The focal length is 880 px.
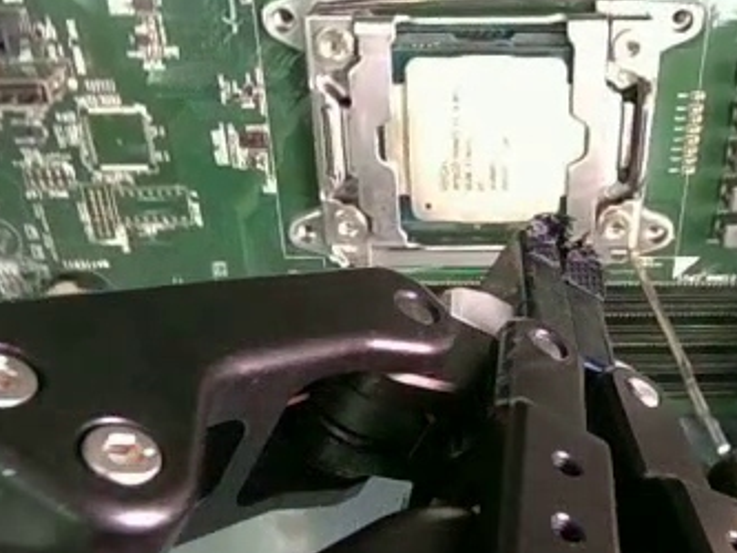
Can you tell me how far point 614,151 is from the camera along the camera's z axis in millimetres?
213

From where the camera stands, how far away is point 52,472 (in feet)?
0.223

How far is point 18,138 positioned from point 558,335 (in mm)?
167

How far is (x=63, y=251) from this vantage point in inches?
9.95

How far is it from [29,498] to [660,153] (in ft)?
0.617

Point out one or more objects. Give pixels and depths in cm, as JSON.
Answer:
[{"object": "cpu cover", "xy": [350, 129], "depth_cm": 21.9}, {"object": "thin metal rod", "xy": [673, 350], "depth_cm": 24.0}]

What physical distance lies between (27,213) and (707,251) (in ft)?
0.603

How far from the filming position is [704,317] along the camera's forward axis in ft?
0.785

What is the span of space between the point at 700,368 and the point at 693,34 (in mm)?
97

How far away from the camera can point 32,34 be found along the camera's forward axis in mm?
224

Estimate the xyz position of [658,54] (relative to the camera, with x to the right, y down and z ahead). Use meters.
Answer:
(0.069, -0.053, 0.205)

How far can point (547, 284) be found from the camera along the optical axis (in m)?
0.145

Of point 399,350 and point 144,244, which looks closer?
point 399,350

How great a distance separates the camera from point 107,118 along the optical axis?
0.762 ft

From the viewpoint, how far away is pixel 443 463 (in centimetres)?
11.2

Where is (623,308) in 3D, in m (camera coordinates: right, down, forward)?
(0.072, 0.009, 0.241)

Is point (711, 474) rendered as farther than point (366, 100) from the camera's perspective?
No

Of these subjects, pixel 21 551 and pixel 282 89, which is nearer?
pixel 21 551
